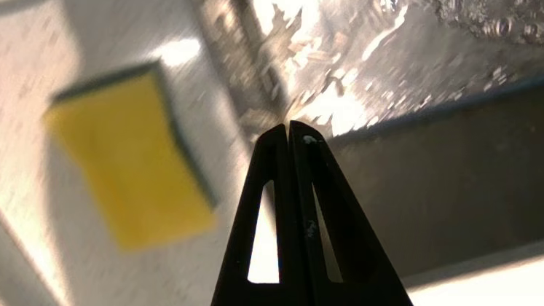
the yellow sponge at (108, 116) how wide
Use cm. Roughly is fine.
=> It measures about 5 centimetres.
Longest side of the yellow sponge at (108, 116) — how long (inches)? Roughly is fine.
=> Roughly 4 inches at its longest.
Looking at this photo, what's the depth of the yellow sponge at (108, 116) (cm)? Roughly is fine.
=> Maybe 24 centimetres.
